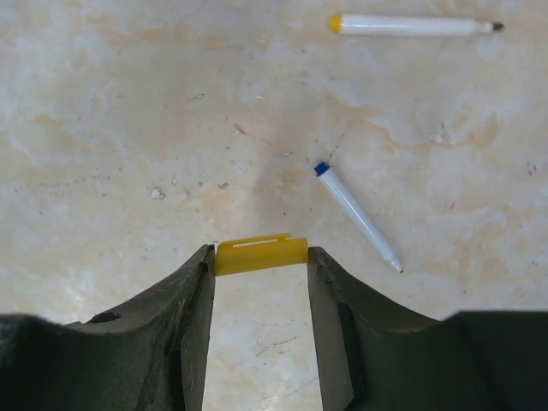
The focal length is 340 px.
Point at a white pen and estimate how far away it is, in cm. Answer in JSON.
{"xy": [326, 175], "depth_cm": 19.2}
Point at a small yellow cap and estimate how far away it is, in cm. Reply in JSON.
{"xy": [336, 20], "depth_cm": 17.3}
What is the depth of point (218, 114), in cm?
19.7
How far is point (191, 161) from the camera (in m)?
0.205
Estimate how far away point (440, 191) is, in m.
0.197
